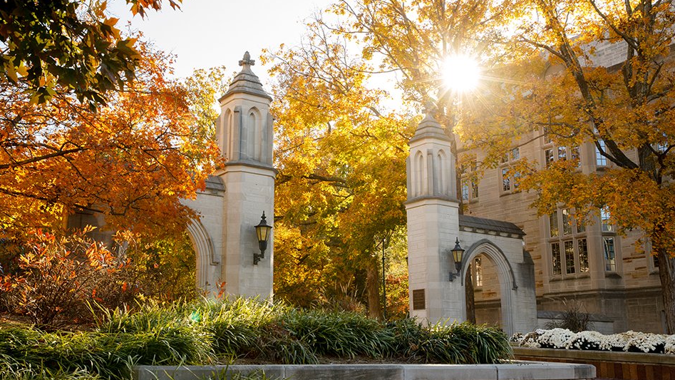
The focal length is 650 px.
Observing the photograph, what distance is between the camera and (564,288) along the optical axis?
2455 cm

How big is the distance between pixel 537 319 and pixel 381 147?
722 centimetres

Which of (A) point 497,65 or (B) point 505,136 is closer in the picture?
(B) point 505,136

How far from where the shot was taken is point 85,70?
16.6 ft

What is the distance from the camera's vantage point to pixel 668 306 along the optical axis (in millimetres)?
15762

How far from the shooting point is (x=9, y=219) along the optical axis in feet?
33.2

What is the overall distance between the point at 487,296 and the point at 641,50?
13106 mm

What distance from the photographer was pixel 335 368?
6.66 metres

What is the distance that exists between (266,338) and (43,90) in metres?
3.77

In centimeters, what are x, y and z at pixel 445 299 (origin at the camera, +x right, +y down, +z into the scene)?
(292, 295, 1753)

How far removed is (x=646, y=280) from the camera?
901 inches

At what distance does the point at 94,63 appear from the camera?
5515 millimetres

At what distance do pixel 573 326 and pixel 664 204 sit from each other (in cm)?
472

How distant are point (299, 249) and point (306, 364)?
1777 cm

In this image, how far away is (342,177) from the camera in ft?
86.6

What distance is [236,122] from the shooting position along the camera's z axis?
569 inches

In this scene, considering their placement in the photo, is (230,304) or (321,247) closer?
(230,304)

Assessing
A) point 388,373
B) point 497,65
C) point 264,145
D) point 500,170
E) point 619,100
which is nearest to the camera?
point 388,373

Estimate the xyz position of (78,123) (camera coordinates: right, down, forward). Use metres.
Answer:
(-3.85, -0.98, 9.68)

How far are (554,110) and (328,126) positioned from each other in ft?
35.0

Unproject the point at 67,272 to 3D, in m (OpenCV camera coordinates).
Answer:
(-3.38, 1.03, 8.15)

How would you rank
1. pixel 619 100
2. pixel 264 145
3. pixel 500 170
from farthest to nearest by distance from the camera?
pixel 500 170 → pixel 619 100 → pixel 264 145
